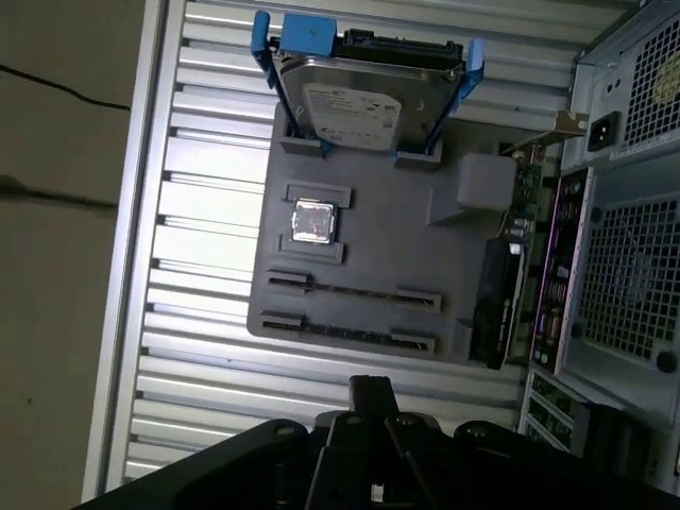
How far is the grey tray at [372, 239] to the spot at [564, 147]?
They're about 0.180 metres apart.
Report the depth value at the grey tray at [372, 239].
Maybe 0.358 metres.
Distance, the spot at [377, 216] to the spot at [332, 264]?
Best guess: 0.056 metres.
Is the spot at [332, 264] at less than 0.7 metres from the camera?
yes
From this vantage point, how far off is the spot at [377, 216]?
Close to 0.357 metres.
